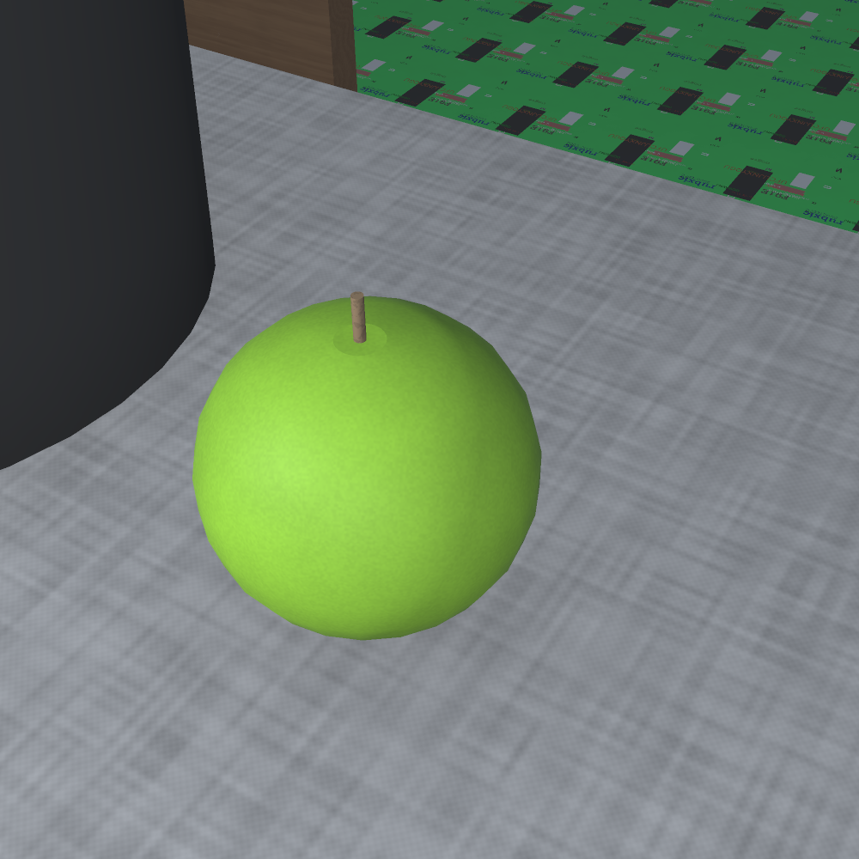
Input: Please report the distance between the lens and the spot at <266, 460>.
1. 0.23 m 2. 0.46 m
Output: 1
Input: Please report the distance between the lens and the spot at <317, 406>.
1. 0.14 m 2. 0.22 m
Output: 2
Input: Please report the distance between the lens and the spot at <315, 700>.
1. 0.94 m 2. 0.49 m 3. 0.25 m
Output: 3
Input: Please report the distance between the lens and the spot at <22, 262>.
1. 0.28 m 2. 0.59 m 3. 0.40 m 4. 0.86 m
Output: 1
